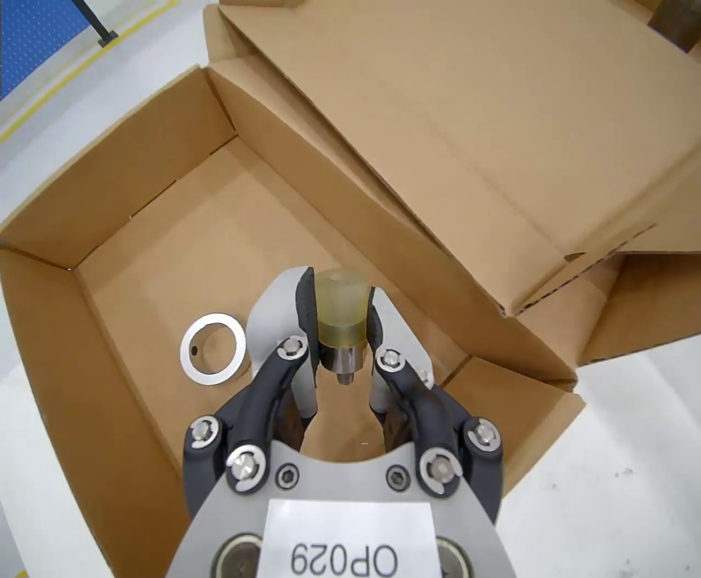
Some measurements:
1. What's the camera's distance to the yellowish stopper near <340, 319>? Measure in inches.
4.4 in
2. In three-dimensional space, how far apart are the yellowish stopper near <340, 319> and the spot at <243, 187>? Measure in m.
0.185 m
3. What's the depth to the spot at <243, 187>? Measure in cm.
23.4 cm
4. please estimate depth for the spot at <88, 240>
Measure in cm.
21.9 cm
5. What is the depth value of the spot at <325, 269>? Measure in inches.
8.0 in
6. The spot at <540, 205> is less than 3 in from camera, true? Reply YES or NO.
NO
